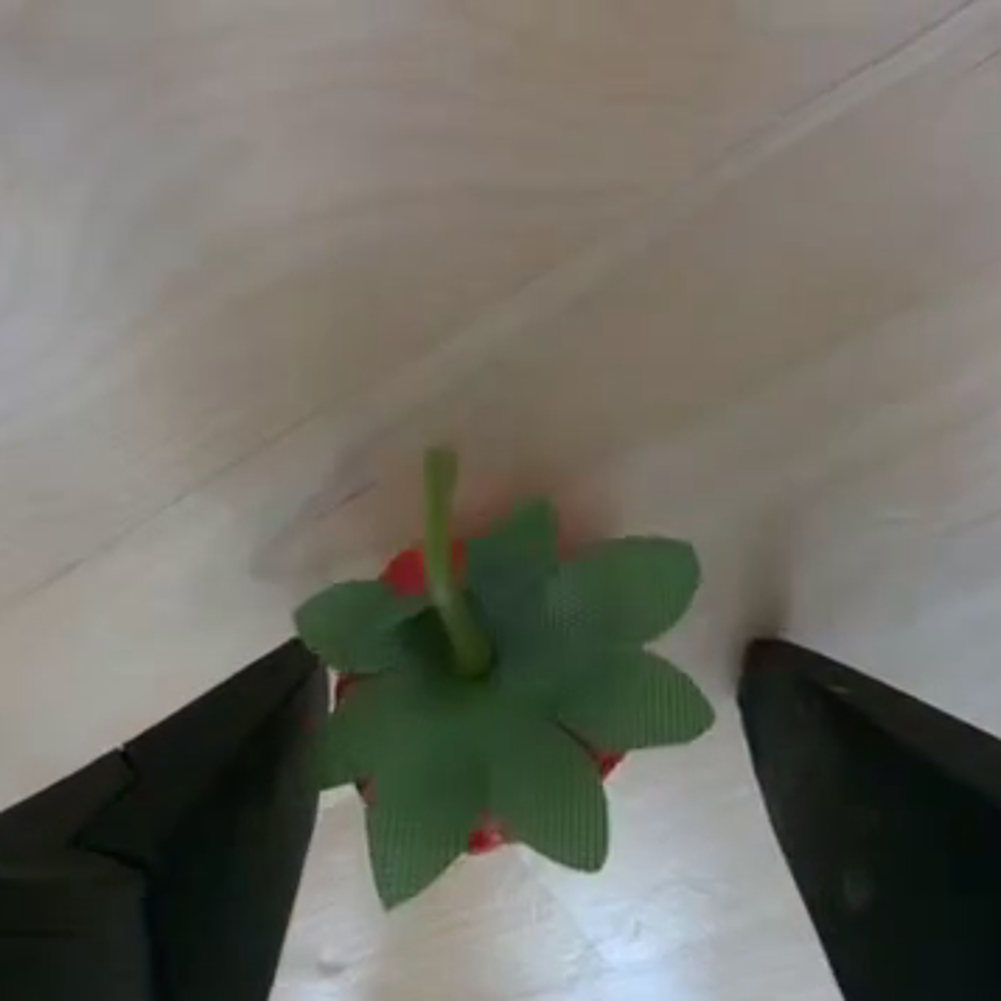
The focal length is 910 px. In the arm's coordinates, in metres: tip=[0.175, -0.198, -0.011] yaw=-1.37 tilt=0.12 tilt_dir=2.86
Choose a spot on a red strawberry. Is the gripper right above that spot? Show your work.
Red strawberry: pixel (480, 699)
Spot straight below the gripper: (516, 672)
Offset right in the image ≈ -0.005 m
Offset up in the image ≈ 0.003 m
Image right, in the arm's axes = (cos(yaw), sin(yaw)) = (cos(-1.37), sin(-1.37)) = (0.199, -0.980)
Image up, in the arm's axes = (-sin(yaw), cos(yaw)) = (0.980, 0.199)
Move = offset right × image right + offset up × image up = -0.005 × (0.199, -0.980) + 0.003 × (0.980, 0.199) = (0.002, 0.005) m
New position = tip + move = (0.175, -0.198) + (0.002, 0.005) = (0.177, -0.193) m
Length of the move = √(0.002² + 0.005²) = 0.005 m
Lined up (within 0.02 m)? 0.005 < 0.02, so yes
